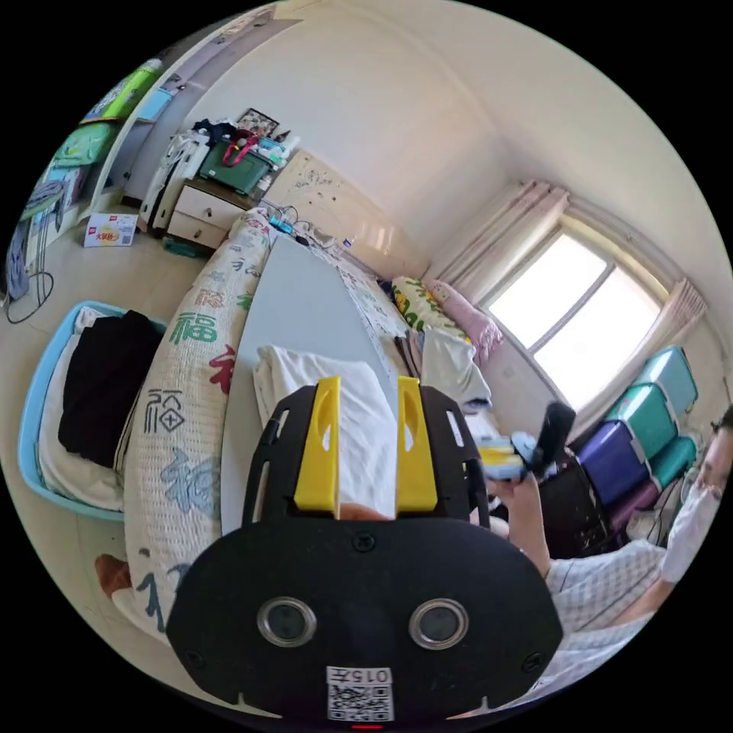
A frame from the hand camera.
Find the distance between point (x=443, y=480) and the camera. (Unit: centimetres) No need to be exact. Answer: 7
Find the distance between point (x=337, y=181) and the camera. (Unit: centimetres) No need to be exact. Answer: 148
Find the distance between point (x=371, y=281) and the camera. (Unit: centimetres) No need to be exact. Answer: 194
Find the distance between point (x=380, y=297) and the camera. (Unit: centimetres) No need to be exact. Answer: 169
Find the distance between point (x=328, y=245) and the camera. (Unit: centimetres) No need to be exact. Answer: 155
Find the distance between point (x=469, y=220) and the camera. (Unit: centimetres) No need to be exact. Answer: 221
